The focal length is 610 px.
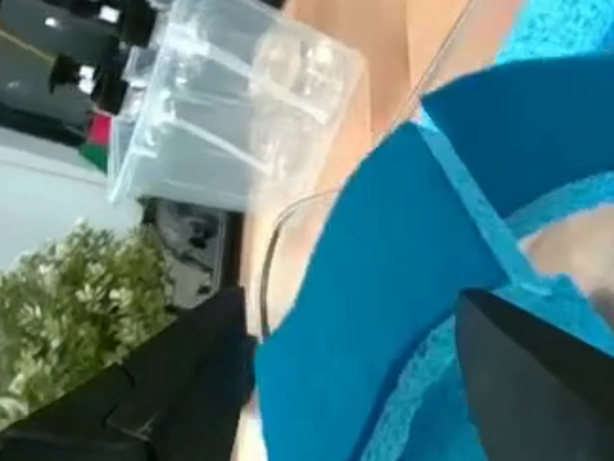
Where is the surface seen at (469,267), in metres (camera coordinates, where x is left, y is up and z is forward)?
(-0.037, -0.008, 0.141)

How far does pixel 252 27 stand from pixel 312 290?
0.927 ft

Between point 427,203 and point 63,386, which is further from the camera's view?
point 63,386

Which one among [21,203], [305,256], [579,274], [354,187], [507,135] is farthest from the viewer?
[21,203]

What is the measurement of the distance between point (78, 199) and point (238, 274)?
395.1cm

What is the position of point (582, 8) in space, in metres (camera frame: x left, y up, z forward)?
(-0.116, 0.093, 0.258)

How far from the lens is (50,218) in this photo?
403.7 cm

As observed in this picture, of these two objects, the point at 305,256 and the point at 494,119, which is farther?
the point at 305,256

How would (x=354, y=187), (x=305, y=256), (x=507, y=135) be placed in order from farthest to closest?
(x=305, y=256) → (x=354, y=187) → (x=507, y=135)

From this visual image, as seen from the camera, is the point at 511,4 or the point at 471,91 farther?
the point at 511,4

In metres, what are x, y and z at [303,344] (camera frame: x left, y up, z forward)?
(0.001, -0.035, 0.190)

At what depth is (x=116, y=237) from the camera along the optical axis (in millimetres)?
468

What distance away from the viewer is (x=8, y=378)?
407 mm

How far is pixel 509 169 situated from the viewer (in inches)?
6.00

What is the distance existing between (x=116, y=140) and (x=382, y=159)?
0.42 meters

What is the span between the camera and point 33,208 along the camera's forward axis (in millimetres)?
3995

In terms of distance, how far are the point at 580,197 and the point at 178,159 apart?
336mm

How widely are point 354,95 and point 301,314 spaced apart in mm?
311

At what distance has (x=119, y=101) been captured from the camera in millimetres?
505

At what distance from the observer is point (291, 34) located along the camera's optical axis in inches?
17.26

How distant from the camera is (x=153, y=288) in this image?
1.482 ft

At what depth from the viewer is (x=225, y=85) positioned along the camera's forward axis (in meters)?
0.43

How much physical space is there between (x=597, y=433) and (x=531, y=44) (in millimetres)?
246
